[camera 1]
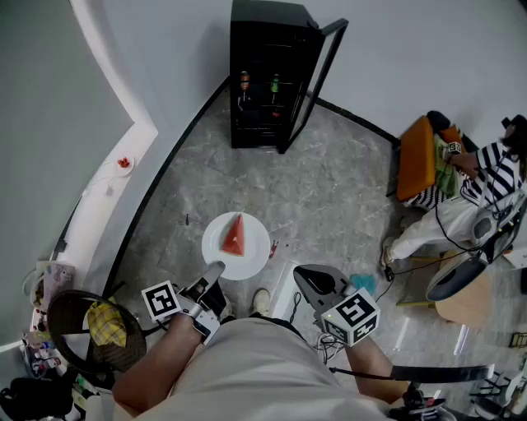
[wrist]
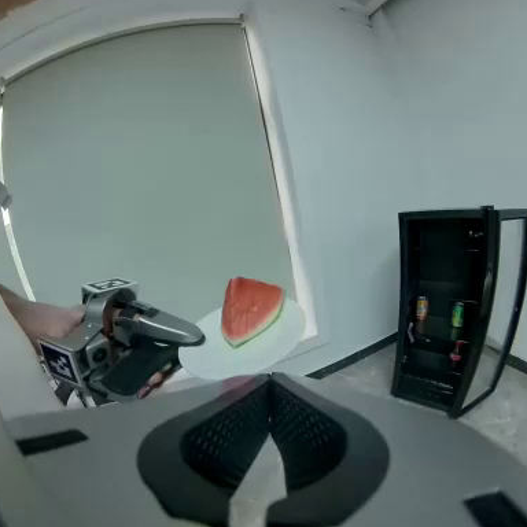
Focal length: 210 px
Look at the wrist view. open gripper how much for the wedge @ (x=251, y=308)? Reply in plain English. Roughly 2.4 in.
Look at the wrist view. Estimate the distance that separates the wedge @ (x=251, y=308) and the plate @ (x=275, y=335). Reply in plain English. They're about 1.6 in apart.
